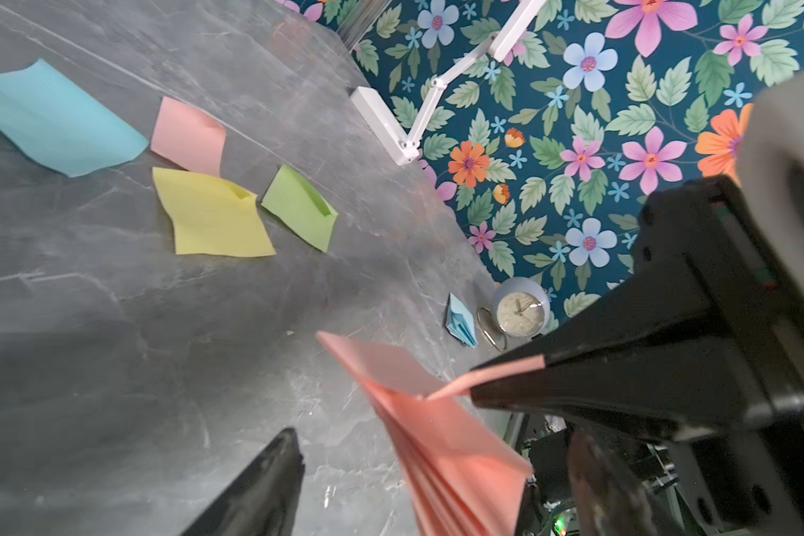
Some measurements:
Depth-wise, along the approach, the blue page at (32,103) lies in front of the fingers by 17.9 cm.
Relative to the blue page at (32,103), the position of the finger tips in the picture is lower.
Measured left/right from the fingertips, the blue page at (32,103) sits 26.3 cm to the left.
